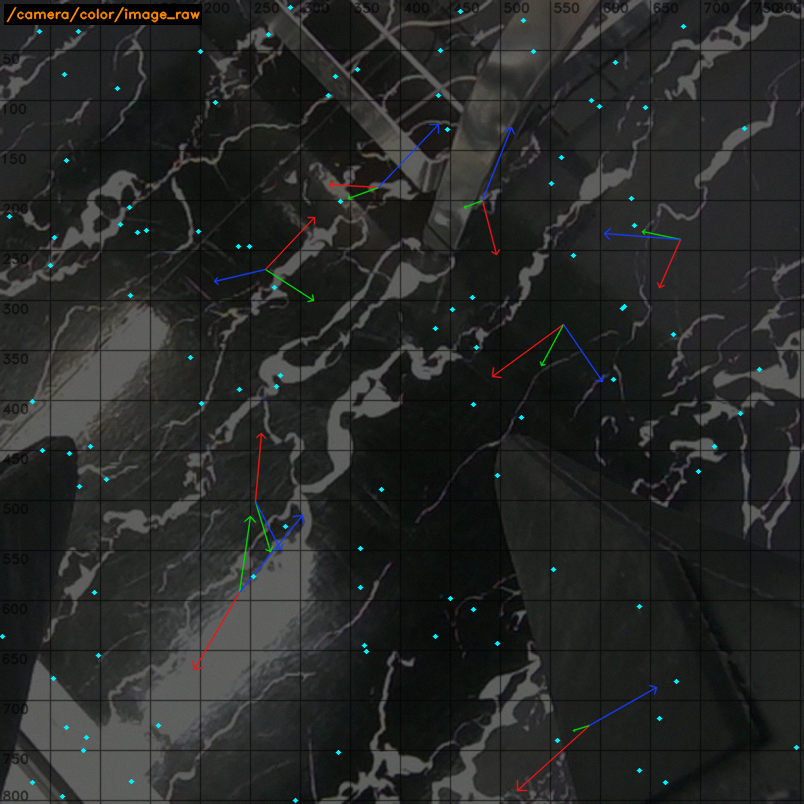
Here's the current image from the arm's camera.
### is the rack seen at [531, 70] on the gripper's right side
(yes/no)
yes

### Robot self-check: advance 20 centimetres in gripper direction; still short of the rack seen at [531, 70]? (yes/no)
no

